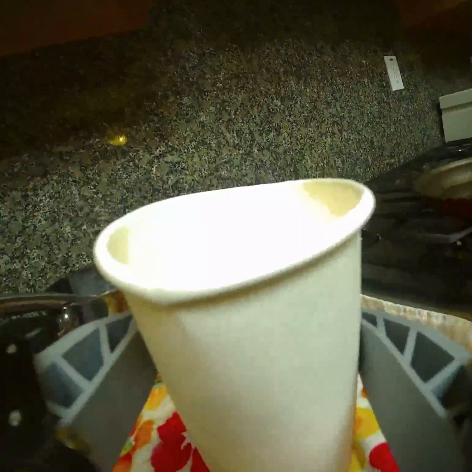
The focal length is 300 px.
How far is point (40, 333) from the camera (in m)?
0.191
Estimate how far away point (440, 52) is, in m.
1.088
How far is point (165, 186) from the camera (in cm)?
53.1
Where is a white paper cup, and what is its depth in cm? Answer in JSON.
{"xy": [239, 282], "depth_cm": 5.6}
